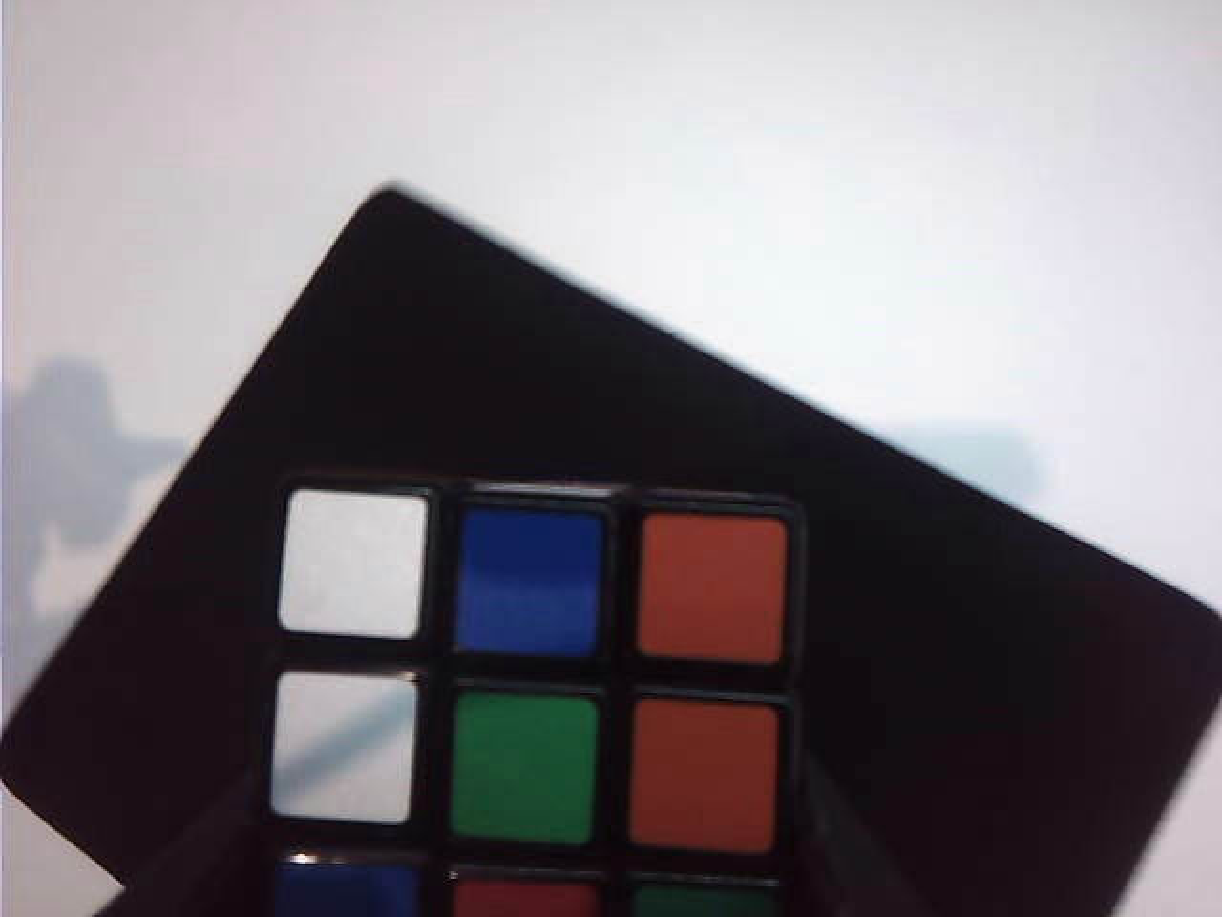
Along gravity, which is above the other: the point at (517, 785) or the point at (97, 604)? The point at (517, 785)
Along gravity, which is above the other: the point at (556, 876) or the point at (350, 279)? The point at (556, 876)
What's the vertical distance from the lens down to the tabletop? About 12.2 inches
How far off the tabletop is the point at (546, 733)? About 8.5 inches
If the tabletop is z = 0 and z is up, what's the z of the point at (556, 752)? About 8.5 inches
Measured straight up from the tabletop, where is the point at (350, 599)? About 8.8 inches
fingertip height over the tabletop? About 8.3 inches
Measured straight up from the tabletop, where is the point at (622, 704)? About 8.5 inches
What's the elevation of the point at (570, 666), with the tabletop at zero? About 8.5 inches
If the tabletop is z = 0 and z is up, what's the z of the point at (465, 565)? About 8.7 inches
